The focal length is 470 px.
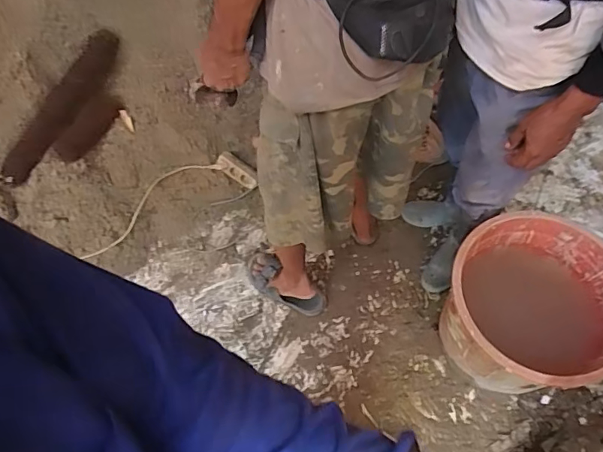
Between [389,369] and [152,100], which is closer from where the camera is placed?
[389,369]

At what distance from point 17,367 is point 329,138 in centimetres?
76.8

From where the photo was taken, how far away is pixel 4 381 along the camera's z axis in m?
0.21

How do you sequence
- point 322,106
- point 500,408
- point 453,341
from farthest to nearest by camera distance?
point 500,408
point 453,341
point 322,106

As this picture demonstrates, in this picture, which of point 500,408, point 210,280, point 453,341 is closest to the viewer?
point 453,341

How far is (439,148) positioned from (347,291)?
62.2 cm

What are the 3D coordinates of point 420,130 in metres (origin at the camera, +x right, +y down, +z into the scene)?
(0.268, -0.214, 1.049)

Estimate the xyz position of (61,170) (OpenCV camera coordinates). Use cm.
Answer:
(-84.1, -19.4, 171.6)

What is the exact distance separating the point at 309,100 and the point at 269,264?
0.77m

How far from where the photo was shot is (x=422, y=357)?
4.736 feet

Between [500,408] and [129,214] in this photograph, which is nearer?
[500,408]

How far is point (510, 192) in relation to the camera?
3.511ft

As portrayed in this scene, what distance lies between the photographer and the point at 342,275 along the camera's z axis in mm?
1616

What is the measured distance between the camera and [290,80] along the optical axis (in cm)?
81.6

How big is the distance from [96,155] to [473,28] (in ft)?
4.65

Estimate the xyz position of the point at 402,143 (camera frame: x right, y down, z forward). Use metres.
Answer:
(0.223, -0.183, 1.037)

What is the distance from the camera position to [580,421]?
1.35m

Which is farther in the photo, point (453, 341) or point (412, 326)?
point (412, 326)

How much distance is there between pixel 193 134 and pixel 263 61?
106.2cm

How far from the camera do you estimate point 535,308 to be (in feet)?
4.38

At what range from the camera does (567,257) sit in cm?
123.8

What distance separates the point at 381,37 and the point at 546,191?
4.310ft

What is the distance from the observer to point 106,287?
0.33 metres
